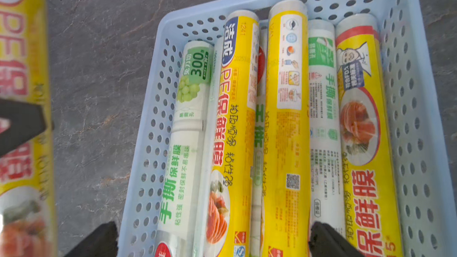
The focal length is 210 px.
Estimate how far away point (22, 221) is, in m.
0.12
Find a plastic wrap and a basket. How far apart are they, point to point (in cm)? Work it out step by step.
Plastic wrap: at (288, 129), depth ≈ 17.8 cm
Basket: at (430, 90), depth ≈ 14.8 cm
Gap in the image plane ≈ 9.3 cm
Depth gap = 17.8 - 14.8 = 3.0 cm
Total distance = √(gap in the image plane² + depth gap²) = √(9.3² + 3.0²) = 9.8 cm
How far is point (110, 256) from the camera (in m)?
0.10
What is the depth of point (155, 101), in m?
0.26
